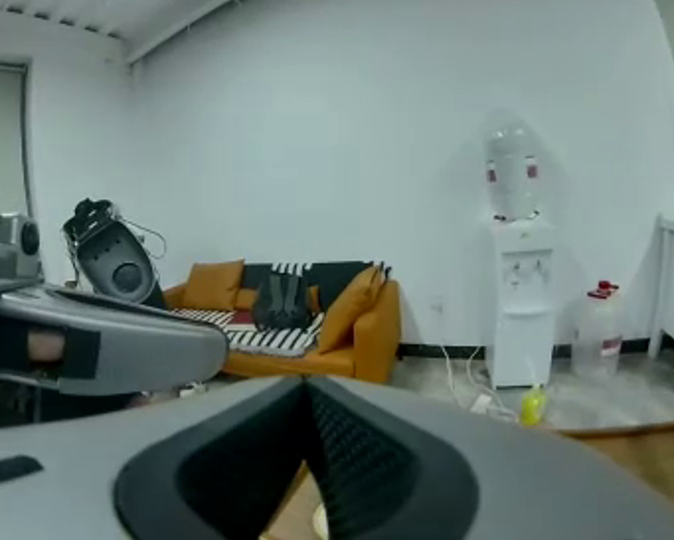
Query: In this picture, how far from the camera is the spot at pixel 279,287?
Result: Estimated at 1.823 meters.
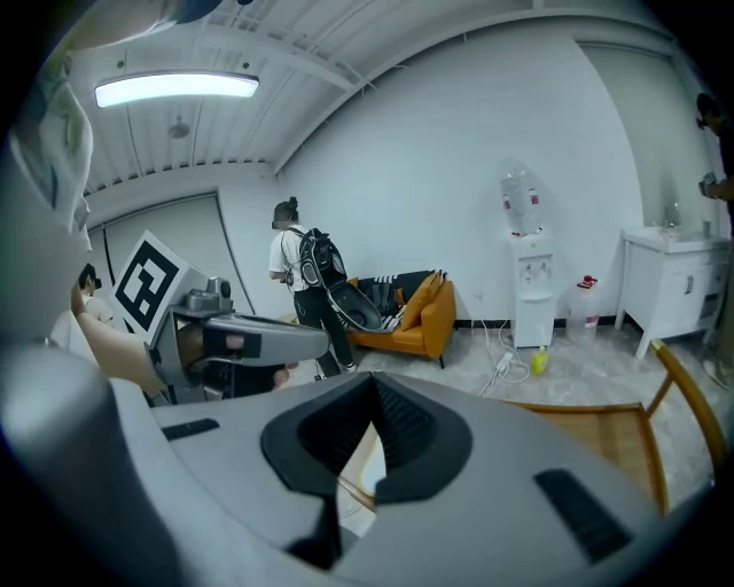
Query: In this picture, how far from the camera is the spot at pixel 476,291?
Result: Estimated at 1.449 meters.
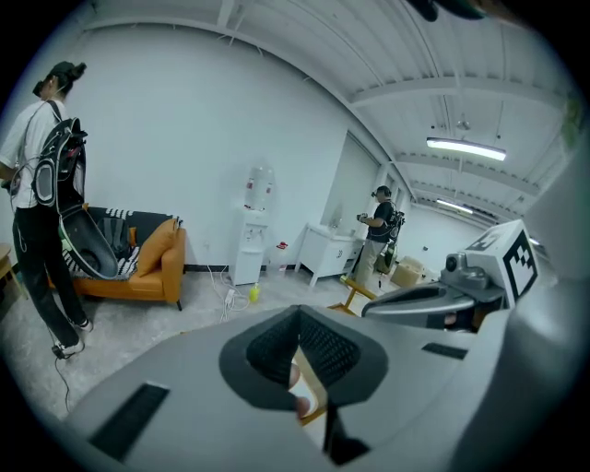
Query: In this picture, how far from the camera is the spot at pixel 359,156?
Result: Estimated at 2.305 meters.
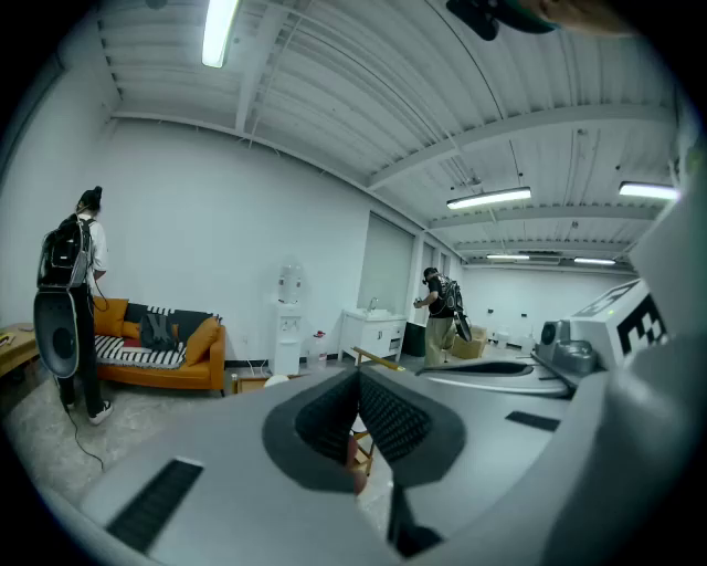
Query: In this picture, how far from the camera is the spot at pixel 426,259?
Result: Estimated at 4.056 meters.
